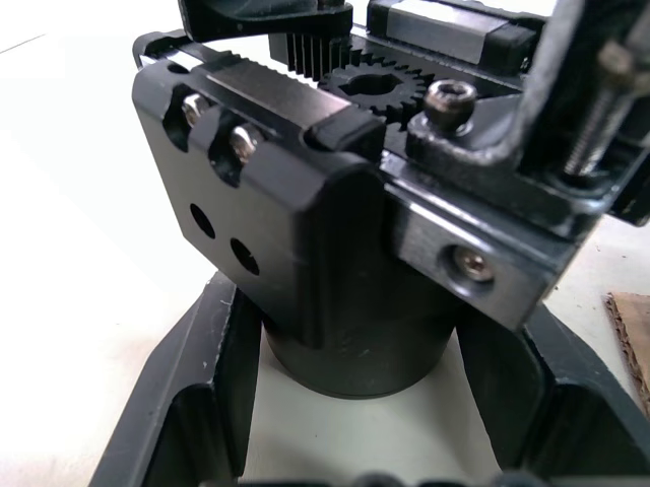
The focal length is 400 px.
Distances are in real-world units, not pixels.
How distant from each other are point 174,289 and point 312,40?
0.071 metres

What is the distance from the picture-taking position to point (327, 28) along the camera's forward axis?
71 millimetres

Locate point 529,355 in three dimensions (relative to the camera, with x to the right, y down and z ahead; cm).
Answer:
(3.1, 1.7, 6.1)

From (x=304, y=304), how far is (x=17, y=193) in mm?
133

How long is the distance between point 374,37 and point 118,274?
0.294 feet

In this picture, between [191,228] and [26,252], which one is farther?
[26,252]

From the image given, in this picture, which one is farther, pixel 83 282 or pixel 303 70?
pixel 83 282

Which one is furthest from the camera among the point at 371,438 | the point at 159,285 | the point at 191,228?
the point at 159,285

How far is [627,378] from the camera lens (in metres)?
0.091

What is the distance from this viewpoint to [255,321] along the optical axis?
0.075 meters

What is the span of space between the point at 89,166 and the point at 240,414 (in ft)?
0.391

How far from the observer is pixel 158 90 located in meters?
0.057

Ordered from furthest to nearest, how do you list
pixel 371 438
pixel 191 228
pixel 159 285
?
pixel 159 285, pixel 371 438, pixel 191 228

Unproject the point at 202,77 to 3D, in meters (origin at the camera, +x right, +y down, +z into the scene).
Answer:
(-0.017, -0.023, 0.057)

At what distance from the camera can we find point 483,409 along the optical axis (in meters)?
0.074

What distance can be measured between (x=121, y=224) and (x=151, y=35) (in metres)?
0.072

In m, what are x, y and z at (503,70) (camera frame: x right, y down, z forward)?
(0.028, -0.027, 0.062)

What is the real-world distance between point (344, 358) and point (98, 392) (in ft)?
0.193

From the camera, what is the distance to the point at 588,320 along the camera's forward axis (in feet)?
0.332

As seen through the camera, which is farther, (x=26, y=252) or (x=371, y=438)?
(x=26, y=252)

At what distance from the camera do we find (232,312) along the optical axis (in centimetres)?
6.7

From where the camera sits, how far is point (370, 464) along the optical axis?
0.080 m

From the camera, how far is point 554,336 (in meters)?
0.063
